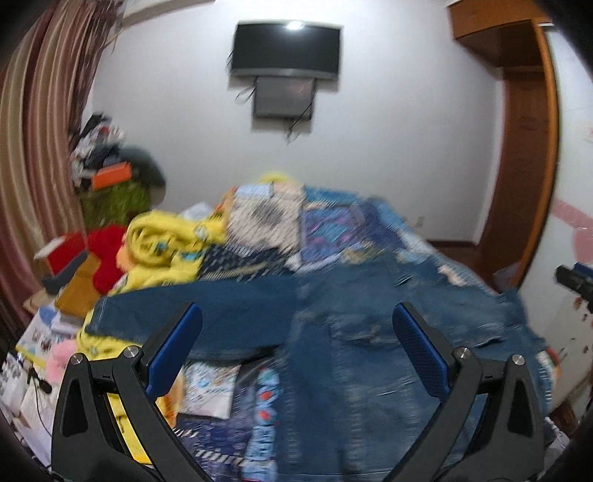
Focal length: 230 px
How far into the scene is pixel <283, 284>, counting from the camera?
17.0 inches.
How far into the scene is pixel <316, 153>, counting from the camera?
60.0 inches.
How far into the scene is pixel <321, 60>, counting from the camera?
45.8 inches.
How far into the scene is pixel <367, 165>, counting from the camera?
62.2 inches.
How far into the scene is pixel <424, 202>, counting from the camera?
68.6 inches.
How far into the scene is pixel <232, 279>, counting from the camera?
17.8 inches.
